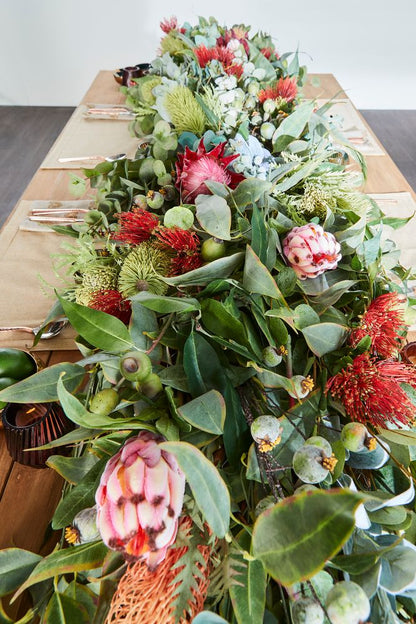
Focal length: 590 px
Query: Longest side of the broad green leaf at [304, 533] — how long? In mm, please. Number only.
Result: 88
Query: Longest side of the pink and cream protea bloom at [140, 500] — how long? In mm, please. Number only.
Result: 110
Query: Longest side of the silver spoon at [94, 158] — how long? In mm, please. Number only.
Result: 168
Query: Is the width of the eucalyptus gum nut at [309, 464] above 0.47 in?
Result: Yes
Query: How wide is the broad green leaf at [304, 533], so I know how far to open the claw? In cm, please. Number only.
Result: 5.6
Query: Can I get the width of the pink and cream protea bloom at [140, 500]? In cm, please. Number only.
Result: 7.5
